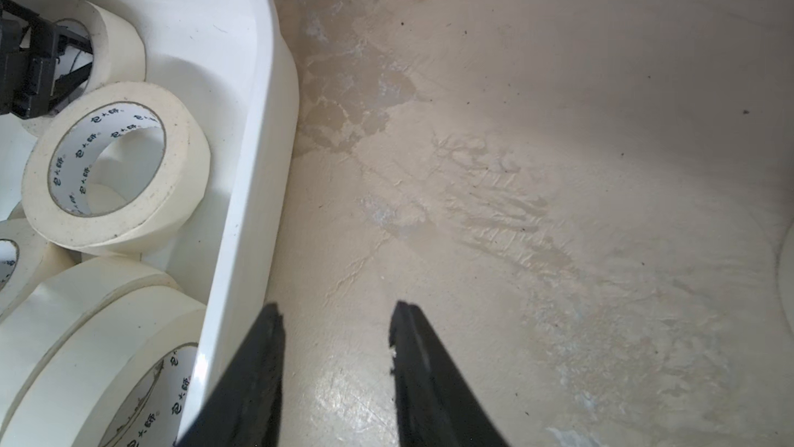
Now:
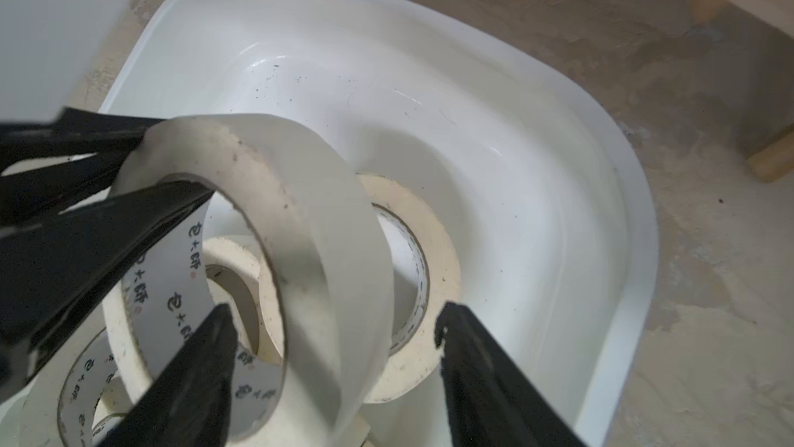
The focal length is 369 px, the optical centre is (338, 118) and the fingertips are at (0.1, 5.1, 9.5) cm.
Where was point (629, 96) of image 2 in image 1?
out of view
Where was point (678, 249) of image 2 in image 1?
[382, 68]
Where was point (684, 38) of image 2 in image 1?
out of view
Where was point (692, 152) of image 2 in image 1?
out of view
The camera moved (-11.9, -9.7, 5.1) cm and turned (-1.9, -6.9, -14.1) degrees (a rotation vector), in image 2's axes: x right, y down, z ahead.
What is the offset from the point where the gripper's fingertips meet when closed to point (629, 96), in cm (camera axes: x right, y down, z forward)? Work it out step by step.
Match in image 1: out of view, so can't triangulate
Depth by eye ≈ 23.0 cm
Right of the camera = (x - centre x) × depth / focal length = (629 - 338) × 23.0 / 369 = 18.1 cm
Down from the camera = (y - centre y) × depth / focal length = (96 - 118) × 23.0 / 369 = -1.4 cm
Offset = (right, down, depth) - fingertips = (18.1, -1.4, 23.0) - (0.1, 5.1, 9.5) = (18.0, -6.5, 13.5) cm
If I closed now, would that point be between the fingertips? no
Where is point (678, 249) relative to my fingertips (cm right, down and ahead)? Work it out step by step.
Match in image 1: (382, 68)
Lens distortion: small
Without the rotation = (382, 68) rotated by (1.9, 6.9, 14.1) degrees = (441, 72)
Shift in x = 441 - 678 = -237 px
Pixels from centre = 441 - 338 = 103 px
Depth = (focal length × move right - pixels from centre × move ahead) / shift = (369 × (-11.9) - 103 × 5.1) / (-237) = (-4391.1 - 525.3) / (-237) = -4916.4 / (-237) = 20.7 cm
Right of the camera ≈ 19.2 cm
Down from the camera ≈ 6.9 cm
Offset = (right, down, depth) - fingertips = (19.2, 6.9, 20.7) - (0.1, 5.1, 9.5) = (19.1, 1.8, 11.2) cm
If I closed now, would that point be between the fingertips? no
